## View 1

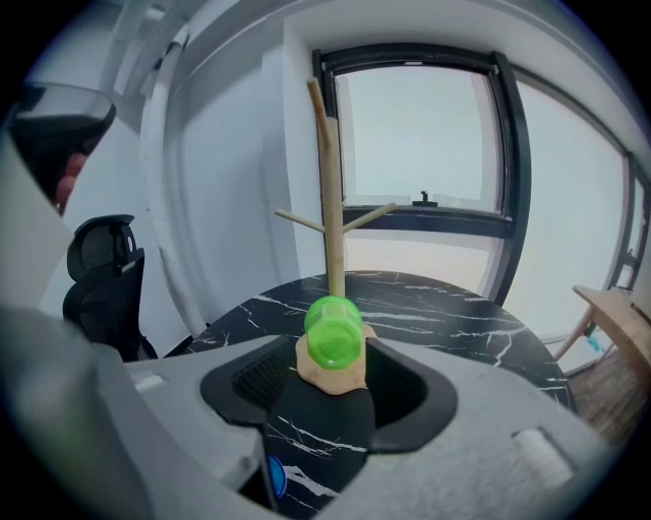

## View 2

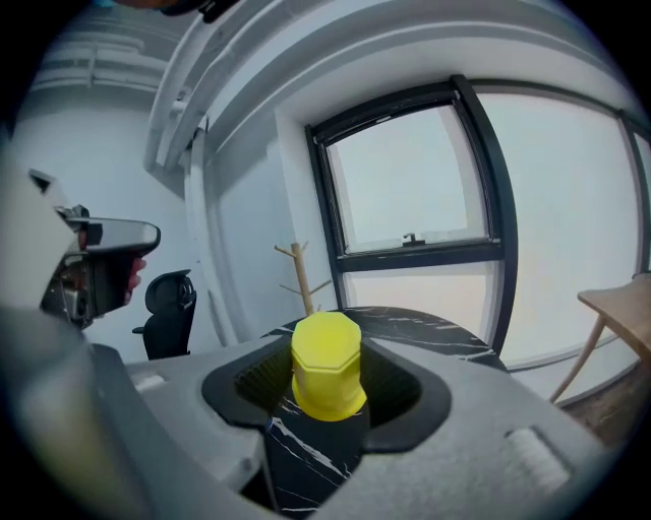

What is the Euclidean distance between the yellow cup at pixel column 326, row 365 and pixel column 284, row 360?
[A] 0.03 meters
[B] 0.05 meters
A

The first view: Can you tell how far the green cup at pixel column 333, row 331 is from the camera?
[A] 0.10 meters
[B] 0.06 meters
A

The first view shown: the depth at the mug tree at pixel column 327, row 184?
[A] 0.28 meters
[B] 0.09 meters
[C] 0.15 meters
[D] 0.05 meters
C

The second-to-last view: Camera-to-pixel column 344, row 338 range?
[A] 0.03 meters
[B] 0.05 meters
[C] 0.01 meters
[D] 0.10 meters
D

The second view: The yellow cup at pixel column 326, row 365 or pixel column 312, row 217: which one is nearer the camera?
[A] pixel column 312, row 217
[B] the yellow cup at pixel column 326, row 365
B

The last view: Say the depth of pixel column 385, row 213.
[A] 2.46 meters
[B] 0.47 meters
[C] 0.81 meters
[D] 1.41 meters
C

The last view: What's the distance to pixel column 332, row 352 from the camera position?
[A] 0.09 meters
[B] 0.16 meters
A

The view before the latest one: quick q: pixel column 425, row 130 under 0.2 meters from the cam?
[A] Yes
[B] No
B

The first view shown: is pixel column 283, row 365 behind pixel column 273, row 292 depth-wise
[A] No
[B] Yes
A

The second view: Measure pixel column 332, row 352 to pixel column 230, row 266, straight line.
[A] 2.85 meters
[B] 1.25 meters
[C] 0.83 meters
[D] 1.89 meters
B

